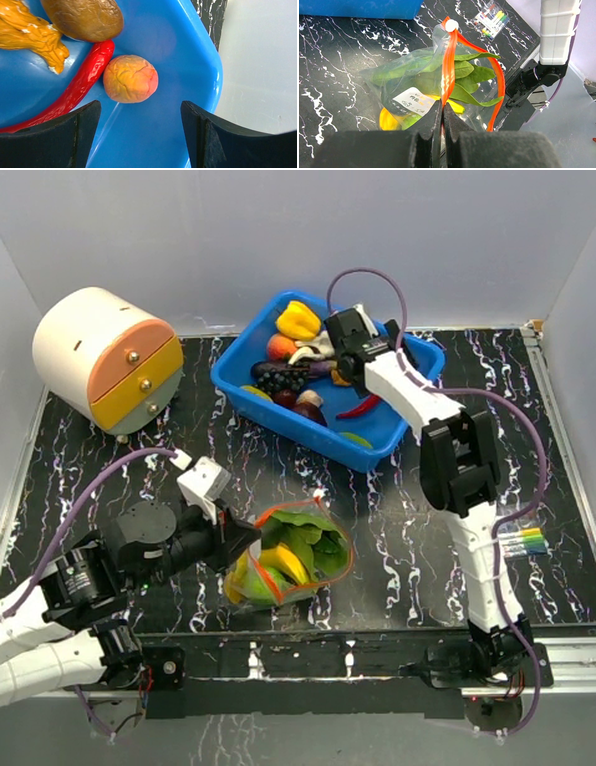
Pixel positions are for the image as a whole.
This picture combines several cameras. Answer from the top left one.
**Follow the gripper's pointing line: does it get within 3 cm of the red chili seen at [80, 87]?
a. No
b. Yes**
a.

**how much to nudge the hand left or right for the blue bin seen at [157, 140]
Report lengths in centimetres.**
Right 1.9 cm

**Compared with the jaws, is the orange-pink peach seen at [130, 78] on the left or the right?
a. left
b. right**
a.

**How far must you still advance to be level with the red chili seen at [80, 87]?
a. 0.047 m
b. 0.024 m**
b.

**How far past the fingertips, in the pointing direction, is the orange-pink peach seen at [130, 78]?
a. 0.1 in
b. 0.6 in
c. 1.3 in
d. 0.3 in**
c.

